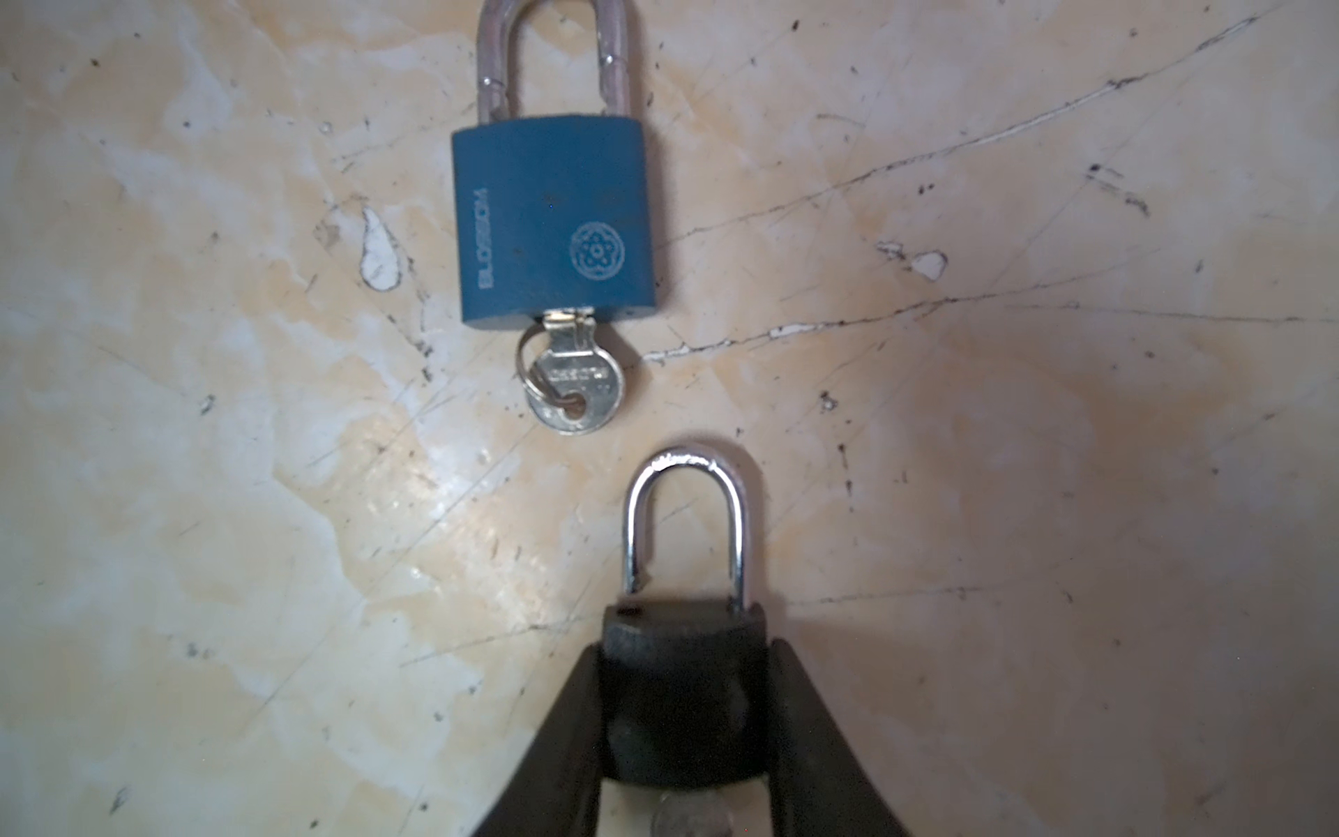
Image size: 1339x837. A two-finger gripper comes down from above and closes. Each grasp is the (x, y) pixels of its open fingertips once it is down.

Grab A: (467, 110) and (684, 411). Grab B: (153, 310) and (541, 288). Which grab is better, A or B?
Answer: A

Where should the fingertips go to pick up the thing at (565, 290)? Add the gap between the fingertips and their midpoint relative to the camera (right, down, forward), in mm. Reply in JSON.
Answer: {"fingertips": [[423, 302], [709, 275]], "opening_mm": 60, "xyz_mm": [-23, -23, 97]}

